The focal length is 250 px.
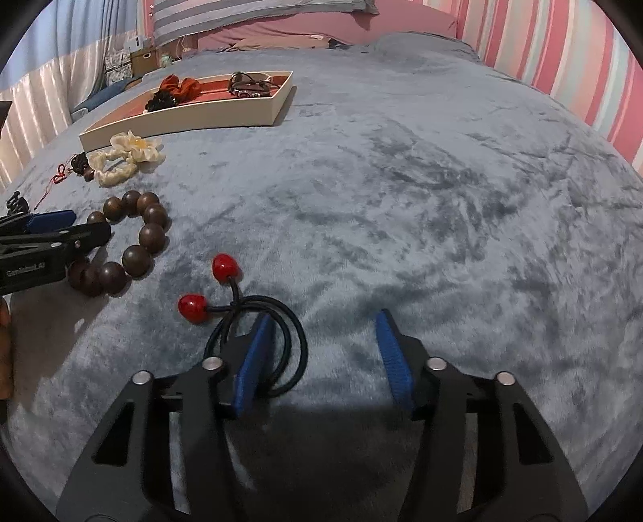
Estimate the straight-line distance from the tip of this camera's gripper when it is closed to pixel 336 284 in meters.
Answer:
0.023

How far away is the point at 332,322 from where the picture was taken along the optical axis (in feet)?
0.386

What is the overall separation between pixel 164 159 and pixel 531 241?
35.0 cm

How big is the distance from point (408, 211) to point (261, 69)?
655 mm

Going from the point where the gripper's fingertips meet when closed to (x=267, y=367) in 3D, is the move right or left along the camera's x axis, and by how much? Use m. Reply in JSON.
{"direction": "left", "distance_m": 0.025}

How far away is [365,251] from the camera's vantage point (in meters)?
0.150

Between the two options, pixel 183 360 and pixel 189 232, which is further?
pixel 189 232

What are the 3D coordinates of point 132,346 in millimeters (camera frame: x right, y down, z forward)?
(-100, 48, 96)

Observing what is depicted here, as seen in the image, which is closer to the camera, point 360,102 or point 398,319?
point 398,319

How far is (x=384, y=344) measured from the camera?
0.099 metres

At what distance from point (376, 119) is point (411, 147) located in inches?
3.01

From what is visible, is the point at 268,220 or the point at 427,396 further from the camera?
the point at 268,220

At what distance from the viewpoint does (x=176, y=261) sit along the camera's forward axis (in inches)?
5.31

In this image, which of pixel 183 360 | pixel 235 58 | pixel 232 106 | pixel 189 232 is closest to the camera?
pixel 183 360

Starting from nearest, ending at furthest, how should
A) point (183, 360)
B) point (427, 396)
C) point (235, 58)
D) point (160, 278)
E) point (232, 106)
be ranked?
point (427, 396)
point (183, 360)
point (160, 278)
point (232, 106)
point (235, 58)

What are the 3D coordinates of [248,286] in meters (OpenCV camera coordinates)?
(-0.039, 0.017, 0.130)

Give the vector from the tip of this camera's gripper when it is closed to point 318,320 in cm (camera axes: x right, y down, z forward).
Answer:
(-0.2, -0.5, -1.1)

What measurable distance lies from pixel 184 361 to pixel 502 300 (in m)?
0.182

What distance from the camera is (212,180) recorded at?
0.601 ft

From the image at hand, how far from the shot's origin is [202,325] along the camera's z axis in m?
0.114

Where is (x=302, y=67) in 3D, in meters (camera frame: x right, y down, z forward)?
(-0.056, -0.550, 0.571)

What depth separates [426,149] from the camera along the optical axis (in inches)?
9.17

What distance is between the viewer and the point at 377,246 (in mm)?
153

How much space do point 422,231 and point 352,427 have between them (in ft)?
0.434

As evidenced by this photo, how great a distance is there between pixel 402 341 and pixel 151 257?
5.99 inches

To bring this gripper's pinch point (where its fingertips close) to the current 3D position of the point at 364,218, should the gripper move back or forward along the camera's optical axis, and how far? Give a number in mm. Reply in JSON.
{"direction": "forward", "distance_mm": 39}

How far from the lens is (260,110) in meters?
0.239
